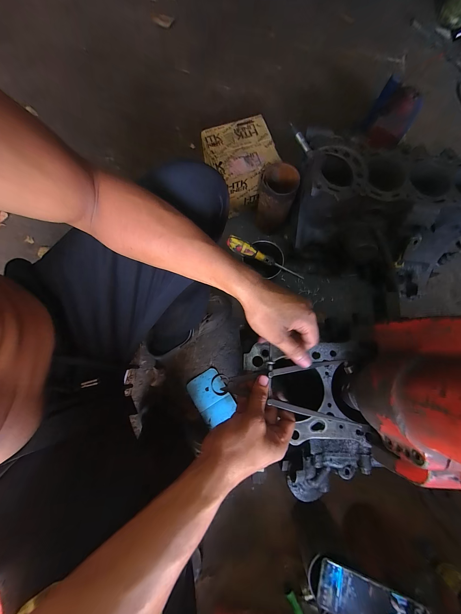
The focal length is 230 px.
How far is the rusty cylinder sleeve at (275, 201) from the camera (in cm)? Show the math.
Opposite edges: (286, 162), (263, 231)
Actual size ≈ 21.1 cm
Apparent size = √((286 - 263)² + (231 - 162)²) = 73 px
Distance from the camera = focal length · actual size / apparent size = 230 · 21.1 / 73 = 66.5 cm
